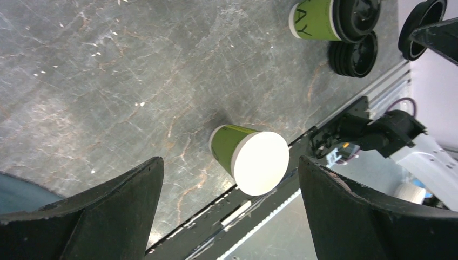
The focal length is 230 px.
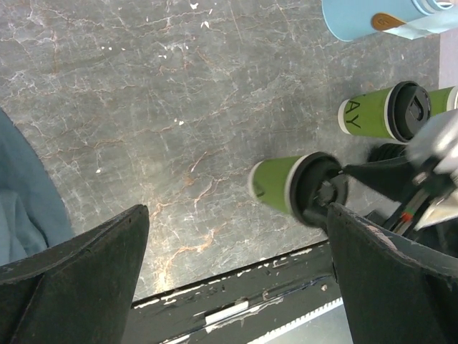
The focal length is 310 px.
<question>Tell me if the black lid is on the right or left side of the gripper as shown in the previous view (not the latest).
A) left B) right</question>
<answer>B</answer>
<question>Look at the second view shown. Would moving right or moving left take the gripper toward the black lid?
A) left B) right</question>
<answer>B</answer>
